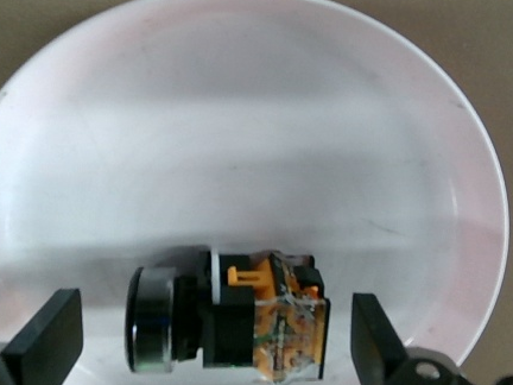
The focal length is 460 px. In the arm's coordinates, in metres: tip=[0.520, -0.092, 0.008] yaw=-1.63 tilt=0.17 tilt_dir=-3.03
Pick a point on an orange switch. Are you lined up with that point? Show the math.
Orange switch: pixel (238, 324)
Spot straight below the gripper: (220, 303)
Offset right in the image ≈ 0.006 m
Offset up in the image ≈ 0.004 m
Image right, in the arm's axes = (cos(yaw), sin(yaw)) = (cos(-1.63), sin(-1.63)) = (-0.059, -0.998)
Image up, in the arm's axes = (-sin(yaw), cos(yaw)) = (0.998, -0.059)
Move = offset right · image right + offset up · image up = 0.006 · (-0.059, -0.998) + 0.004 · (0.998, -0.059) = (0.004, -0.006) m
New position = tip + move = (0.520, -0.092) + (0.004, -0.006) = (0.524, -0.098) m
Length of the move = √(0.004² + (-0.006)²) = 0.007 m
Lined up (within 0.02 m)? 0.007 < 0.02, so yes
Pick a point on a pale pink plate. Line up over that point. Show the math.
Pale pink plate: pixel (225, 122)
Spot straight below the gripper: (220, 303)
Offset right in the image ≈ 0.003 m
Offset up in the image ≈ 0.064 m
Image right, in the arm's axes = (cos(yaw), sin(yaw)) = (cos(-1.63), sin(-1.63)) = (-0.059, -0.998)
Image up, in the arm's axes = (-sin(yaw), cos(yaw)) = (0.998, -0.059)
Move = offset right · image right + offset up · image up = 0.003 · (-0.059, -0.998) + 0.064 · (0.998, -0.059) = (0.064, -0.007) m
New position = tip + move = (0.520, -0.092) + (0.064, -0.007) = (0.584, -0.099) m
Length of the move = √(0.064² + (-0.007)²) = 0.064 m
Lined up already (within 0.02 m)? 0.064 ≥ 0.02, so no
